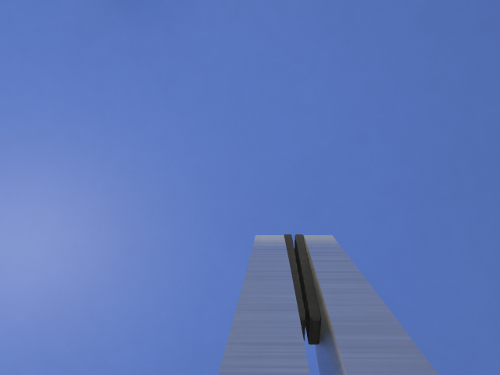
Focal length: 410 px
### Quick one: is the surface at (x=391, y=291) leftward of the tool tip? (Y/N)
N.

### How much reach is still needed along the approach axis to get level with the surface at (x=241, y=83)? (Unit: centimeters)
17.7

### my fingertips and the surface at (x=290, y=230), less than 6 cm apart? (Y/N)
N.

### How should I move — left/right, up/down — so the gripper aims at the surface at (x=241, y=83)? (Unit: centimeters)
1.7 left, then 1.0 up

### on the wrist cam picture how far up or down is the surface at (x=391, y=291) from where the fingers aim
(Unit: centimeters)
10.0 down

